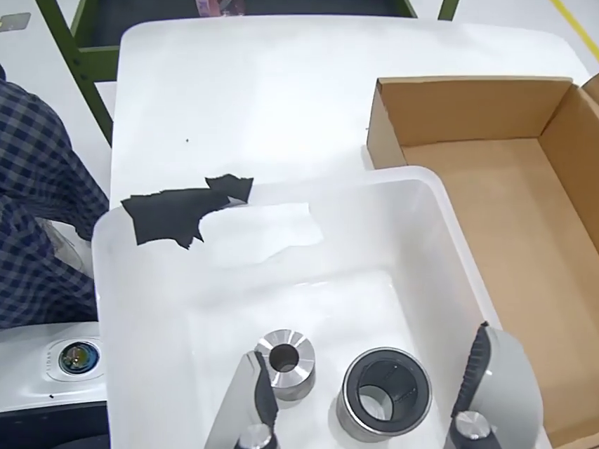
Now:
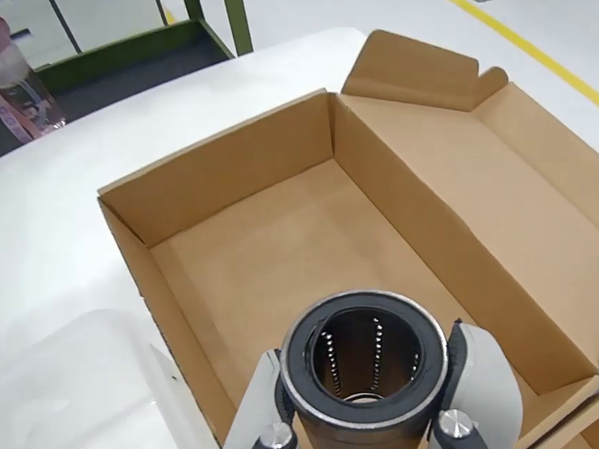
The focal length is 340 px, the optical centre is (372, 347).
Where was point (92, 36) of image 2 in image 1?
out of view
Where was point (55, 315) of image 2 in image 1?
[275, 172]
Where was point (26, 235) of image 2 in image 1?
[254, 93]
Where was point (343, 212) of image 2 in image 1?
[538, 186]
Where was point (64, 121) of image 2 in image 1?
[243, 12]
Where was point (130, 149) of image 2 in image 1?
[361, 60]
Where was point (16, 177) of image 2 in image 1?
[249, 39]
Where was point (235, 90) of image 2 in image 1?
[459, 48]
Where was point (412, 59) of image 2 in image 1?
out of view
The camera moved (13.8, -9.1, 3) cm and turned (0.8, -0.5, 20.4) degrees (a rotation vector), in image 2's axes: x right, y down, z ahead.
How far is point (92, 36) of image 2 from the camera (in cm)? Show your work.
Same point in image 1: out of view, so can't triangulate
Estimated depth ≈ 117.5 cm
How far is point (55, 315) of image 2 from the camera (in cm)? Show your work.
Same point in image 1: (275, 172)
Lens distortion: too large to triangulate
Estimated depth ≈ 28.9 cm
